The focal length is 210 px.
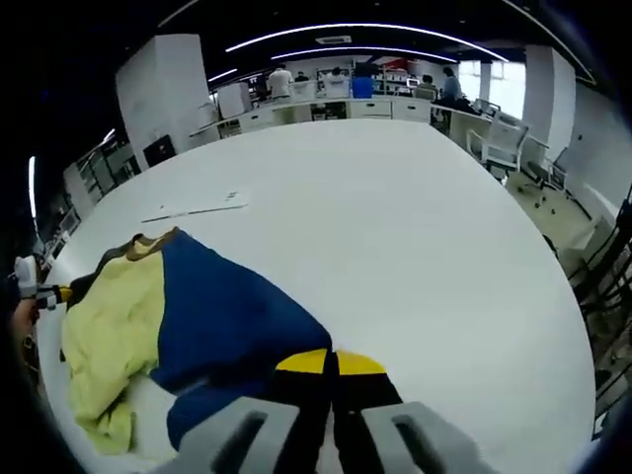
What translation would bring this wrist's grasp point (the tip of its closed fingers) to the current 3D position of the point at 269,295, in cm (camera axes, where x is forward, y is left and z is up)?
(2.3, 5.4, 2.4)

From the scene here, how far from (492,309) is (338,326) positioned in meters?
0.14

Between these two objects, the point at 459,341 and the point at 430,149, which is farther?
the point at 430,149

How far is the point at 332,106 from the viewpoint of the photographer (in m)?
3.67

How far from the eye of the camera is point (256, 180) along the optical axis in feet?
1.13

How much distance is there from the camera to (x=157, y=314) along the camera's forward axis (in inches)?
6.13

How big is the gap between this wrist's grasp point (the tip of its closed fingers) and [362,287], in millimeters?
54

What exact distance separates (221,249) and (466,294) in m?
0.26

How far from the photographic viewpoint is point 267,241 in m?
0.22

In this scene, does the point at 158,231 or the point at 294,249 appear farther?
the point at 158,231

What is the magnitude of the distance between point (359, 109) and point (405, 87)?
11.846 feet

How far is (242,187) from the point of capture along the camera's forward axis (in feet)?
1.10

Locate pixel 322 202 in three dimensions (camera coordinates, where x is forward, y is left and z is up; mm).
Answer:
(265, 5, 66)

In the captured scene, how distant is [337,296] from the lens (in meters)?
0.17

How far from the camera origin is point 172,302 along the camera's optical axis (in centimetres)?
16.5

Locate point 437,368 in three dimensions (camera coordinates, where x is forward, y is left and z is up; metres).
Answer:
(0.114, -0.078, -0.080)

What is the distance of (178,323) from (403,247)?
22.8 cm

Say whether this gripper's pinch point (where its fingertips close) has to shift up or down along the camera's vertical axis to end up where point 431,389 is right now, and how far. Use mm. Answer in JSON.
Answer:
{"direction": "down", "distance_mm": 35}

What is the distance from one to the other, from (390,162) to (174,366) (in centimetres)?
42.1

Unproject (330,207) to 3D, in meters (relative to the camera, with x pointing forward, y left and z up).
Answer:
(0.255, -0.005, 0.057)

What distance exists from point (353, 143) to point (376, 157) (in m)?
0.11

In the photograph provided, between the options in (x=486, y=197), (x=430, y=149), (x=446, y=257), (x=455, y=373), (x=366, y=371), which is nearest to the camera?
(x=366, y=371)

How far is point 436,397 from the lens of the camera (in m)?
0.10

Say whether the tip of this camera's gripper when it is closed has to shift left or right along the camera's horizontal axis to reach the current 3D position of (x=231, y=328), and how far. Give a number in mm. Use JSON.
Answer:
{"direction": "left", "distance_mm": 82}

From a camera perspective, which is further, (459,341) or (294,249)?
(294,249)

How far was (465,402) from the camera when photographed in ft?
0.30

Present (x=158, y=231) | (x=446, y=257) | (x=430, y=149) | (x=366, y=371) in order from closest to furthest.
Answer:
(x=366, y=371) < (x=446, y=257) < (x=158, y=231) < (x=430, y=149)
